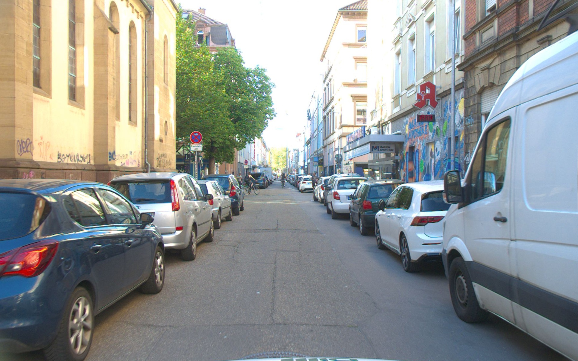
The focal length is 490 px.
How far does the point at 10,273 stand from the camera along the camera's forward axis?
330 cm

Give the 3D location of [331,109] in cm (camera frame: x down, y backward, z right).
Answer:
(-738, -5504, 430)

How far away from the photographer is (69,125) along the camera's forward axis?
15001 mm

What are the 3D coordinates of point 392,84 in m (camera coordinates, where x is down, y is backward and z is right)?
(-4.70, -25.73, 5.21)

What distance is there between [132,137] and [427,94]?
12.6 m

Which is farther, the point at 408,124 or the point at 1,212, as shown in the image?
the point at 408,124

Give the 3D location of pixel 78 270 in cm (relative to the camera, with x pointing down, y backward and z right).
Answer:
(69, -378, -168)

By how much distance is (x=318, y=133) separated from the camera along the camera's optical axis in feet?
243

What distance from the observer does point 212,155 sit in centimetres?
4420

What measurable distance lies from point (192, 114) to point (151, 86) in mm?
5141

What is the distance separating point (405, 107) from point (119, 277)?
19320mm

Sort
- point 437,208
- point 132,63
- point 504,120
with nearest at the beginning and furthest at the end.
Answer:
point 504,120 → point 437,208 → point 132,63

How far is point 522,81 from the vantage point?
13.8ft

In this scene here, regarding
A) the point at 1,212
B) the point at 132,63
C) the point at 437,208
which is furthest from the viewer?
the point at 132,63

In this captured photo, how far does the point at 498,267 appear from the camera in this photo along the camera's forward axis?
4.53m

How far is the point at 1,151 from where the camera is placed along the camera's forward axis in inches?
435

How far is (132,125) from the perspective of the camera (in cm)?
2136

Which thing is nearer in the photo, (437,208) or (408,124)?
(437,208)

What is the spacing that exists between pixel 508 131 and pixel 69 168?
13.5 m

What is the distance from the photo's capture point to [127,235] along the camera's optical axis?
504 centimetres

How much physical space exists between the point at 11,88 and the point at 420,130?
602 inches

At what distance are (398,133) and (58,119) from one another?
15913 mm

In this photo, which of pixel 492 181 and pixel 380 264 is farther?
pixel 380 264
